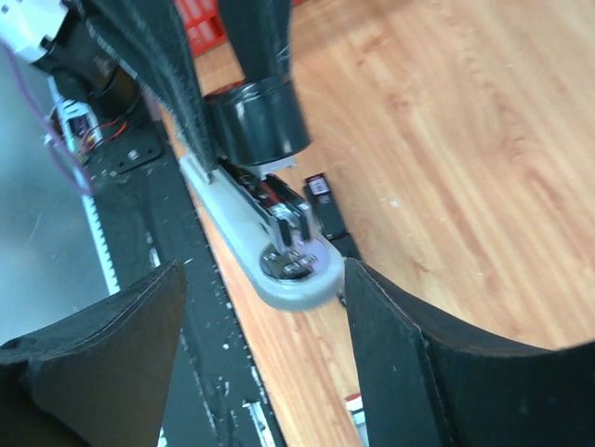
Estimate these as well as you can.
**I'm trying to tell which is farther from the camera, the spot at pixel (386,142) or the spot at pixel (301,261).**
The spot at pixel (386,142)

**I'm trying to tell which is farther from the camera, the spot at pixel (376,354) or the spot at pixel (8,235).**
The spot at pixel (8,235)

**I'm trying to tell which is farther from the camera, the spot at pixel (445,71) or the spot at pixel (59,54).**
The spot at pixel (445,71)

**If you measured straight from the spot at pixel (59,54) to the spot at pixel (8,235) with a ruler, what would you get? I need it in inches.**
Approximately 10.1 inches

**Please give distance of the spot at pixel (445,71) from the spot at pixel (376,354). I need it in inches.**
Approximately 18.6 inches

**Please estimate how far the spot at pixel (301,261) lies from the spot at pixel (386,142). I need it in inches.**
Approximately 14.4 inches

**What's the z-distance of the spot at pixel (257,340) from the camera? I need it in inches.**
Approximately 17.1 inches

